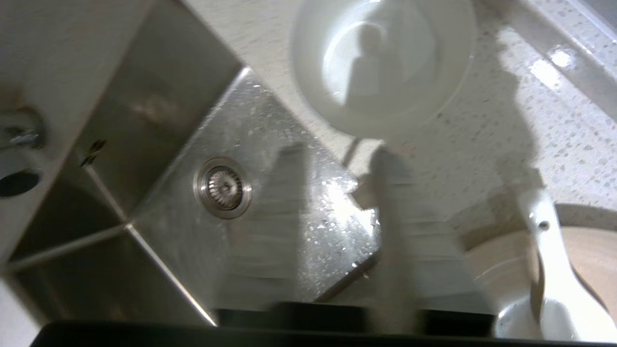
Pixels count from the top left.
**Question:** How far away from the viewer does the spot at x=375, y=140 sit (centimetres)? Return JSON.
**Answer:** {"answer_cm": 25.1}

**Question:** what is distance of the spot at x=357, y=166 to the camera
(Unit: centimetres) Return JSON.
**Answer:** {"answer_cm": 25.4}

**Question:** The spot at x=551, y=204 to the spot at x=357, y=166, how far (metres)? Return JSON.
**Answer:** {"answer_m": 0.137}

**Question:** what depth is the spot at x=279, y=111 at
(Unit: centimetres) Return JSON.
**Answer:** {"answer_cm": 50.1}

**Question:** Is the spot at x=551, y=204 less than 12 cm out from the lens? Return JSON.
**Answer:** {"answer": false}

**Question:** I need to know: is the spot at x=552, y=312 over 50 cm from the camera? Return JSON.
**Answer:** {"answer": false}

